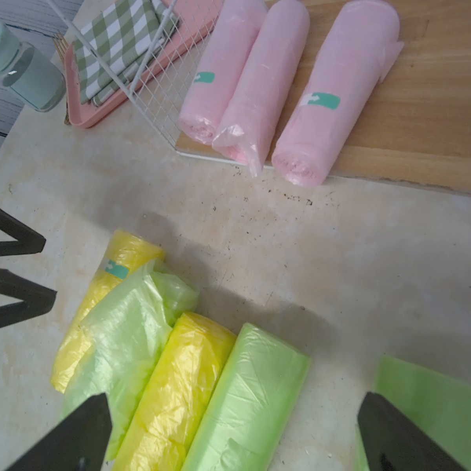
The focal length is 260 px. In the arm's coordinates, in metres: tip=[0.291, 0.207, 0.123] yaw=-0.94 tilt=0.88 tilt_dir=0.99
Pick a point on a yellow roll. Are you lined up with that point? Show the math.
Yellow roll: at (161, 430)
Spot straight below the gripper: (285, 382)
Error right in the picture ≈ -0.082 m
Error up in the picture ≈ -0.029 m
Picture right, in the arm's axes = (cos(yaw), sin(yaw)) = (cos(-0.94), sin(-0.94)) = (0.590, -0.808)
Picture up, in the arm's axes = (-sin(yaw), cos(yaw)) = (0.808, 0.590)
Move = error right * picture right + error up * picture up = -0.082 * (0.590, -0.808) + (-0.029) * (0.808, 0.590) = (-0.072, 0.049) m
Target = tip + move = (0.291, 0.207) + (-0.072, 0.049) = (0.219, 0.256) m
Distance to move = sqrt((-0.072)^2 + 0.049^2) = 0.087 m
Lined up (within 0.02 m)? 0.087 >= 0.02, so no
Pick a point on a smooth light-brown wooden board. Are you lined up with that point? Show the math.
Smooth light-brown wooden board: at (447, 126)
Spot straight below the gripper: (285, 382)
Error right in the picture ≈ 0.121 m
Error up in the picture ≈ 0.158 m
Picture right, in the arm's axes = (cos(yaw), sin(yaw)) = (cos(-0.94), sin(-0.94)) = (0.590, -0.808)
Picture up, in the arm's axes = (-sin(yaw), cos(yaw)) = (0.808, 0.590)
Move = error right * picture right + error up * picture up = 0.121 * (0.590, -0.808) + 0.158 * (0.808, 0.590) = (0.199, -0.005) m
Target = tip + move = (0.291, 0.207) + (0.199, -0.005) = (0.490, 0.202) m
Distance to move = sqrt(0.199^2 + (-0.005)^2) = 0.199 m
Lined up (within 0.02 m)? 0.199 >= 0.02, so no
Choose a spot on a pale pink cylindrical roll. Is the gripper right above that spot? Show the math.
Pale pink cylindrical roll: at (360, 48)
Spot straight below the gripper: (285, 382)
Error right in the picture ≈ 0.070 m
Error up in the picture ≈ 0.206 m
Picture right, in the arm's axes = (cos(yaw), sin(yaw)) = (cos(-0.94), sin(-0.94)) = (0.590, -0.808)
Picture up, in the arm's axes = (-sin(yaw), cos(yaw)) = (0.808, 0.590)
Move = error right * picture right + error up * picture up = 0.070 * (0.590, -0.808) + 0.206 * (0.808, 0.590) = (0.208, 0.065) m
Target = tip + move = (0.291, 0.207) + (0.208, 0.065) = (0.499, 0.272) m
Distance to move = sqrt(0.208^2 + 0.065^2) = 0.218 m
Lined up (within 0.02 m)? 0.218 >= 0.02, so no
